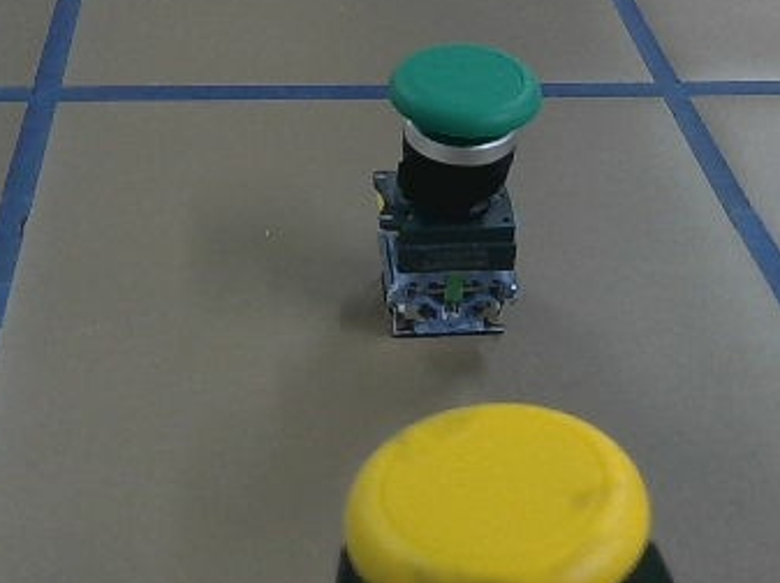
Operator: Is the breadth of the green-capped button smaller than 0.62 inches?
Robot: no
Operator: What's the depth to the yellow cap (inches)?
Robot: 5.4 inches
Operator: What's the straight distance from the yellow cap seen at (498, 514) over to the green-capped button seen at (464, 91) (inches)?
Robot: 5.7 inches
